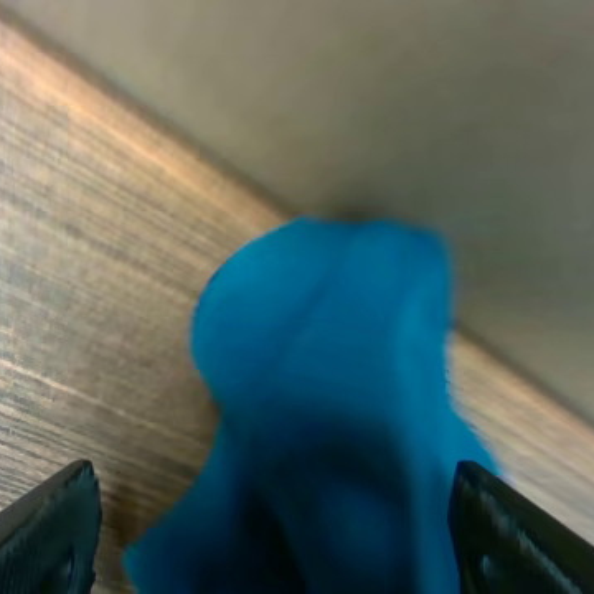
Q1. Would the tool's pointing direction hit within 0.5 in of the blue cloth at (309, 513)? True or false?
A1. false

